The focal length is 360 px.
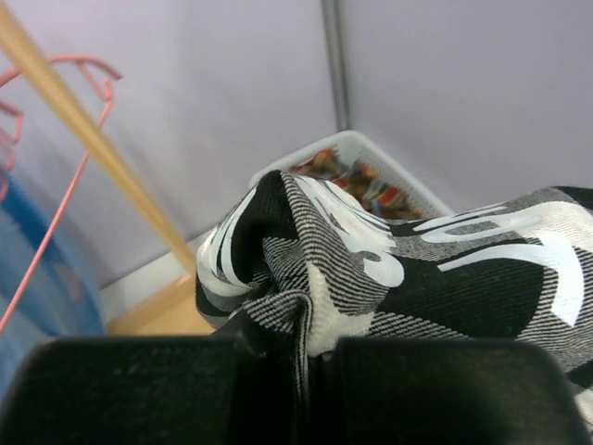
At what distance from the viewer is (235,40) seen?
0.59 metres

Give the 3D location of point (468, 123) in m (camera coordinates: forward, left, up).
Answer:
(0.494, -0.231, 0.141)

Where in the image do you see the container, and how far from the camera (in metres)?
[363, 149], 0.745 metres

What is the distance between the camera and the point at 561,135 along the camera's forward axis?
384mm

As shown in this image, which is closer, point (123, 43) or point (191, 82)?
point (123, 43)

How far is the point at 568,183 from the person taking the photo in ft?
1.32

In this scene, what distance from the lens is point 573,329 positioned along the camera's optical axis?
92mm

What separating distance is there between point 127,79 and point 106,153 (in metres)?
0.27

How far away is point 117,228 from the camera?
697 mm

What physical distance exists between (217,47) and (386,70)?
27.7 cm

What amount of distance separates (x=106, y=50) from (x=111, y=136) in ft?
0.43

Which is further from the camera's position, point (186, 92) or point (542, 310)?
point (186, 92)

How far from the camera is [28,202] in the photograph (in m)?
0.48

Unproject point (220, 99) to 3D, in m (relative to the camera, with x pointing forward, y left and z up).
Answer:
(0.637, 0.141, 0.223)

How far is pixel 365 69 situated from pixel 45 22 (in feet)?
1.57

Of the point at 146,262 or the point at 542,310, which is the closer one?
the point at 542,310

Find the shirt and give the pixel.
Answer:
(389,269)

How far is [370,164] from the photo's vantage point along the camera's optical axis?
2.409 ft

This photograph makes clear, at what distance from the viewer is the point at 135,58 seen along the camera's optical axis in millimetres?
532
